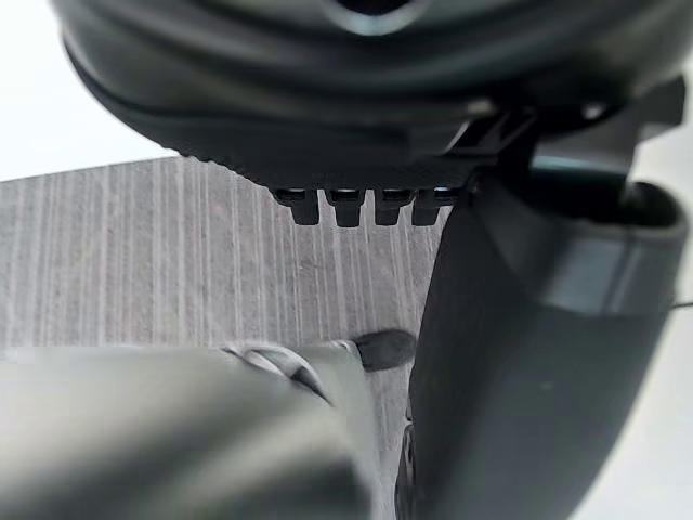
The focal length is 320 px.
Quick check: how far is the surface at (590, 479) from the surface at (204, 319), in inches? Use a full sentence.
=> A string stretched from the surface at (590, 479) to the surface at (204, 319) would measure 26.0 inches.
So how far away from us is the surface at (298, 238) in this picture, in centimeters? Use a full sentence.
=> The distance between the lens and the surface at (298, 238) is 63.2 centimeters.
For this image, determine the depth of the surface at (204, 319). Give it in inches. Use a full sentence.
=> The estimated depth of the surface at (204, 319) from the camera is 24.4 inches.
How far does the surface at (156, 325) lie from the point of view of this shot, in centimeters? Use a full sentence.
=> The z-distance from the camera to the surface at (156, 325) is 62.4 centimeters.
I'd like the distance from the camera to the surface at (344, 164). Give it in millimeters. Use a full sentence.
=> The surface at (344, 164) has a depth from the camera of 63 millimeters.
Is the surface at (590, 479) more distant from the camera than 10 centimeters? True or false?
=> False.
